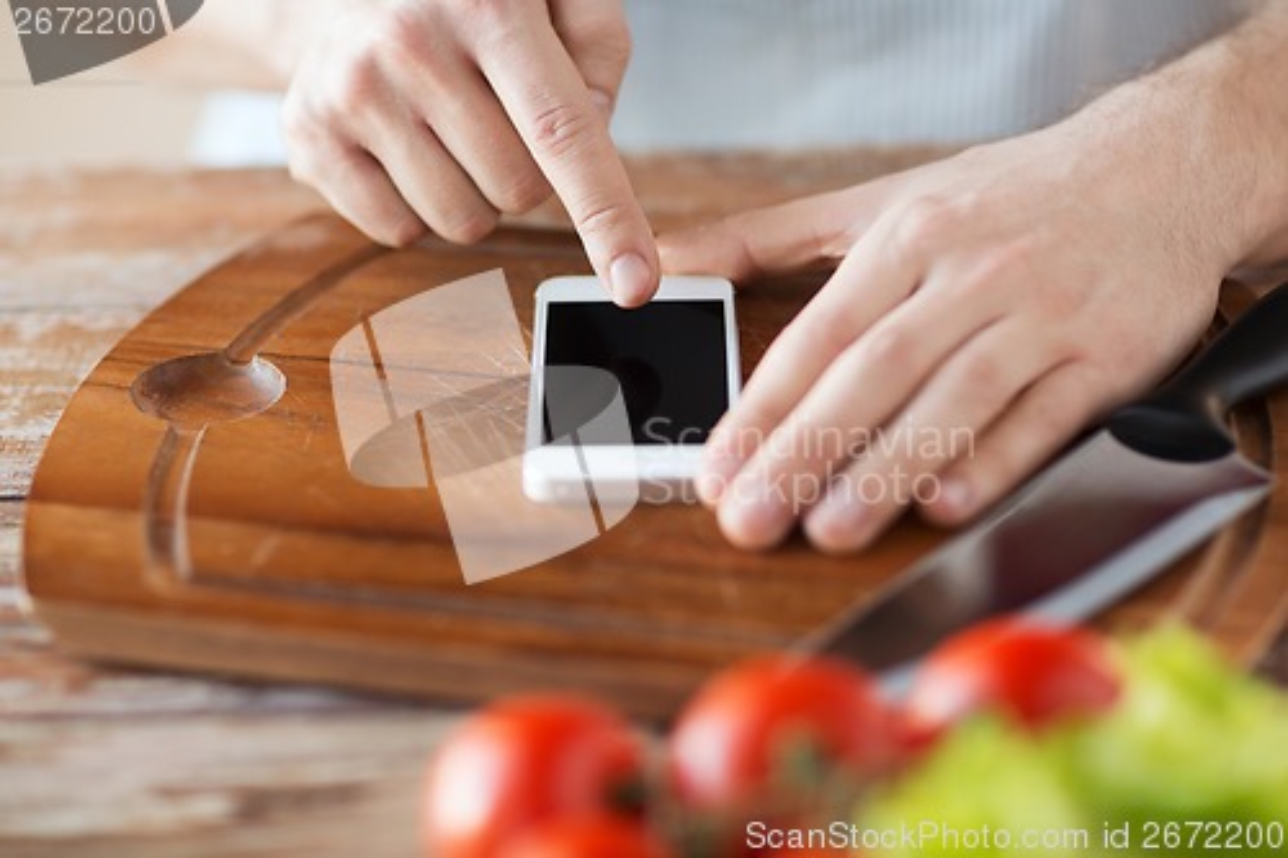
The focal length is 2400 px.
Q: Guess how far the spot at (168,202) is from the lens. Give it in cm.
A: The depth is 89.6 cm.
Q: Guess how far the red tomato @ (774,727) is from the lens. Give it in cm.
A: The depth is 52.8 cm.
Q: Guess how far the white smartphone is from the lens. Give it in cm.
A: The depth is 71.4 cm.
